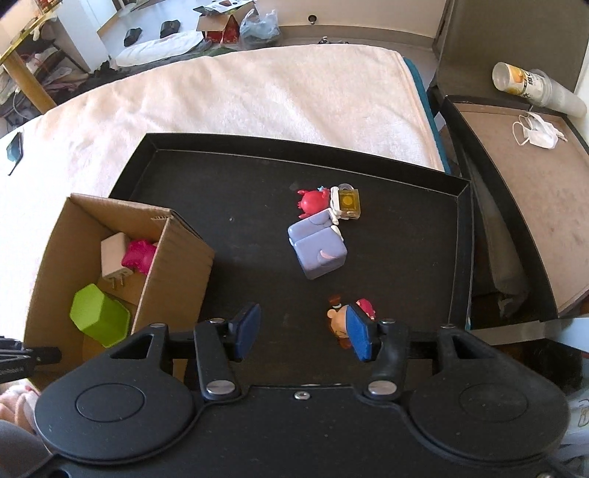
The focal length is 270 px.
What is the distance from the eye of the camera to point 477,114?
0.359 meters

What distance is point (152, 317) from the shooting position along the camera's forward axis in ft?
0.557

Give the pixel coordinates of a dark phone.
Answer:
(14,149)

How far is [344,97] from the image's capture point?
13.31 inches

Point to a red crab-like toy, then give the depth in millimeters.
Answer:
[313,200], 264 millimeters

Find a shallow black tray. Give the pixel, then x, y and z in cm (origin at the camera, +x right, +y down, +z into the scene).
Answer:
[228, 176], at (-8.7, -7.9, 30.9)

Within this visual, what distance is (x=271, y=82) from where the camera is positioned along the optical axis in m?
0.357

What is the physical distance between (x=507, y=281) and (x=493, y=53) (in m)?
0.459

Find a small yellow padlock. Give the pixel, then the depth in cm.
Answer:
[348, 202], 26.2 cm

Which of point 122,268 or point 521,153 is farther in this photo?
point 521,153

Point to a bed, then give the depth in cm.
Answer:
(257, 95), 35.3 cm

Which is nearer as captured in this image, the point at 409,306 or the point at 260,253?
the point at 409,306

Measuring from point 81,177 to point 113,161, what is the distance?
7.4 cm

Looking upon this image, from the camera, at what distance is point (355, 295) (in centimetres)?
25.4

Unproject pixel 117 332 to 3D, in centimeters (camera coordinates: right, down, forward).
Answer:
(-18.8, 9.1, 22.1)

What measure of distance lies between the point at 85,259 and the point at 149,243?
8.8 cm

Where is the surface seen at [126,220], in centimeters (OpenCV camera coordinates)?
(-16.7, -2.2, 22.0)

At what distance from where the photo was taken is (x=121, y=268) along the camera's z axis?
24.5 cm

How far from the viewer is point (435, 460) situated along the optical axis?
0.109 feet

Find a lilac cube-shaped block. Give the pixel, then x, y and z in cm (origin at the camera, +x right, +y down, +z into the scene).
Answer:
(318, 246), at (1.4, 0.2, 22.9)

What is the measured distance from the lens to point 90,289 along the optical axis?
0.696 feet

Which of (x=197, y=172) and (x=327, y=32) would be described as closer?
(x=197, y=172)

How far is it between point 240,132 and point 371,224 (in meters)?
0.207
